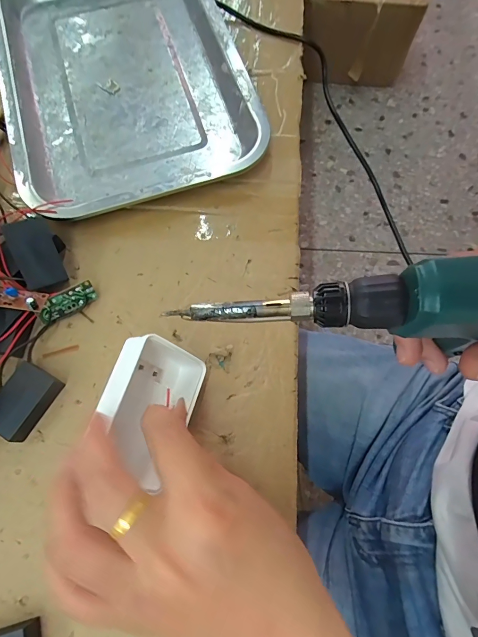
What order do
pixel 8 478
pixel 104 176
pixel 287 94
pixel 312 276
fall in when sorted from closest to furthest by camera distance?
1. pixel 8 478
2. pixel 104 176
3. pixel 287 94
4. pixel 312 276

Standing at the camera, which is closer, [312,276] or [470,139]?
[312,276]

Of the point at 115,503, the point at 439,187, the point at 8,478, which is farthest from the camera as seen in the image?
the point at 439,187

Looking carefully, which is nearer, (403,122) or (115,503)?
(115,503)

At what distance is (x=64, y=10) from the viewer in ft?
1.265

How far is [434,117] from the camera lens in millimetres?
1461

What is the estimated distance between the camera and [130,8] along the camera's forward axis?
1.266 ft

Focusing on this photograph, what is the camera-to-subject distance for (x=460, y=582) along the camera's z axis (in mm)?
248

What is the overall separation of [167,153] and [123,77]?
0.334 ft

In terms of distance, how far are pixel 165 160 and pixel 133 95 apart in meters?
0.083

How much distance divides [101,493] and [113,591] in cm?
3.7

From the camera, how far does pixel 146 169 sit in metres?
0.312

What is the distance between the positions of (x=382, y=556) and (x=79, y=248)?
0.391m

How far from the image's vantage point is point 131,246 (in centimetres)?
28.6

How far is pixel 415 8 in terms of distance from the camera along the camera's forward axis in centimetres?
123.9

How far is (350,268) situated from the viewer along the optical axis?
3.867 feet

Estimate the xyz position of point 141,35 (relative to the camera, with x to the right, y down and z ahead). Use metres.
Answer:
(-0.098, -0.281, 0.369)

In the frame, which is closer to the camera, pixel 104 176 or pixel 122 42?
pixel 104 176

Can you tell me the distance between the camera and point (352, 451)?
38.9 centimetres

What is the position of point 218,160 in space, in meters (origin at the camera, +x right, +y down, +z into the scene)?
(-0.018, -0.134, 0.312)

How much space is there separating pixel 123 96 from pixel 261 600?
397mm

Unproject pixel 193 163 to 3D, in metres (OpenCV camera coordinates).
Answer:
(-0.040, -0.133, 0.314)

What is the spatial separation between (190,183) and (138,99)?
4.88 inches
